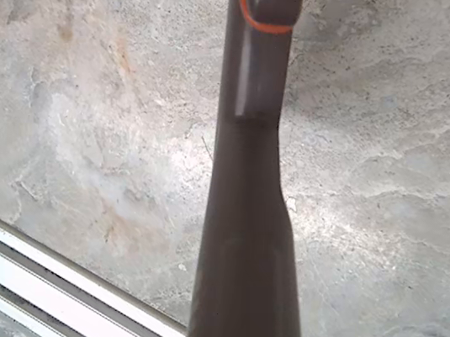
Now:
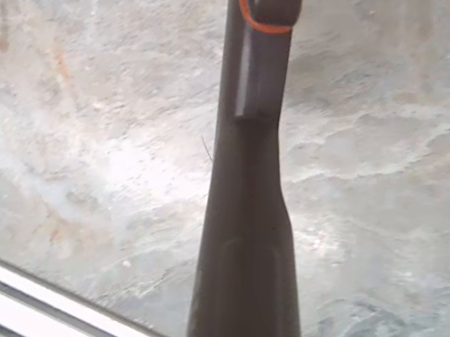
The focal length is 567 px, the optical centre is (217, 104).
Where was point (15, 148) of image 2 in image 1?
[74, 140]
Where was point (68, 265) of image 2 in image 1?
[123, 264]
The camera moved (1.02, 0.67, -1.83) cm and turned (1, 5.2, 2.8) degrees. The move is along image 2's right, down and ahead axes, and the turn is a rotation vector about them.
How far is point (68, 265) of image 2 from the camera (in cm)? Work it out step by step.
In image 1: (123, 264)
Lens distortion: small, but non-square pixels can throw off triangulation
Depth by eye: about 37.7 cm
